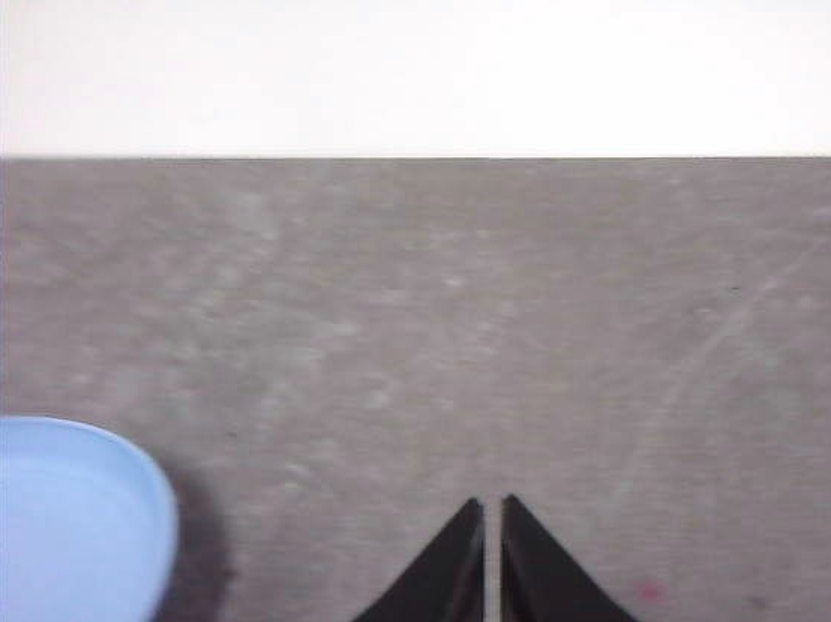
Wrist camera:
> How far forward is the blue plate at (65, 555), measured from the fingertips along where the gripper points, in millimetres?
Still 114 millimetres.
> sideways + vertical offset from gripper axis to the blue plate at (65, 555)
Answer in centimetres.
To line the gripper up with the blue plate at (65, 555) in its own frame, it should move 16.5 centimetres to the left and 9.4 centimetres down.
